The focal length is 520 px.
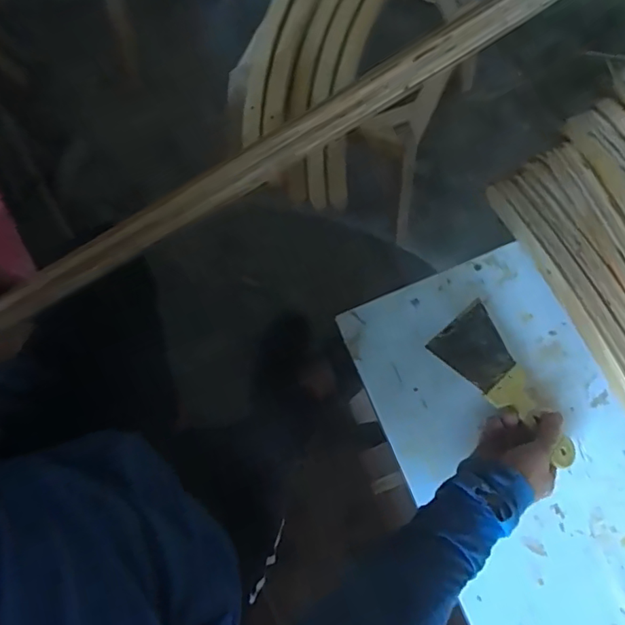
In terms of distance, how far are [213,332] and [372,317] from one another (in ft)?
3.080

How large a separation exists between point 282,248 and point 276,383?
1.441ft

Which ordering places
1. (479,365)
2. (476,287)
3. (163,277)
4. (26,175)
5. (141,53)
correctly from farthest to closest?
(141,53), (163,277), (26,175), (476,287), (479,365)

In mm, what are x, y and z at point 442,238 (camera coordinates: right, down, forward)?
(373, -213, 1487)

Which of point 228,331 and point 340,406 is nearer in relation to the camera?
point 340,406

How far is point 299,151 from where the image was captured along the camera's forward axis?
37.0 cm

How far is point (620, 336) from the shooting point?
22.50 inches

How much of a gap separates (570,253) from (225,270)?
41.75 inches

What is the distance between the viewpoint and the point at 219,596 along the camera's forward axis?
41.3 cm

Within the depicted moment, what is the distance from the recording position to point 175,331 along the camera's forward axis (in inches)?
58.81

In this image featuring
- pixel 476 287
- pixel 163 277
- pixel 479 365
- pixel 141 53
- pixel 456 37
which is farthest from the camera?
pixel 141 53

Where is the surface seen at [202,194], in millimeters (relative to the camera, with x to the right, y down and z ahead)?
(-79, -84, 372)

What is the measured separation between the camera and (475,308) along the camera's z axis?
0.614 meters

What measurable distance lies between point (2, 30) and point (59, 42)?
0.539 ft

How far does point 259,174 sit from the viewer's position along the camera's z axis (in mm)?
372

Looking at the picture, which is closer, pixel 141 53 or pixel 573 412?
pixel 573 412

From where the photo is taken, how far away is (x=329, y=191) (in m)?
1.076

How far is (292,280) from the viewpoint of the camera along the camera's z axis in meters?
1.526

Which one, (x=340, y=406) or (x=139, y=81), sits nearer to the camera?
(x=340, y=406)

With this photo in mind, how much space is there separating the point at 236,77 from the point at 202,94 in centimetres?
69.5

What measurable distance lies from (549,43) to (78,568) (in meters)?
2.106

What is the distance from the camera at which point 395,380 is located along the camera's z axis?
63.0 cm

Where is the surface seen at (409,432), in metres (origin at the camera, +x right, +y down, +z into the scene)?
(0.115, 0.141, 0.611)
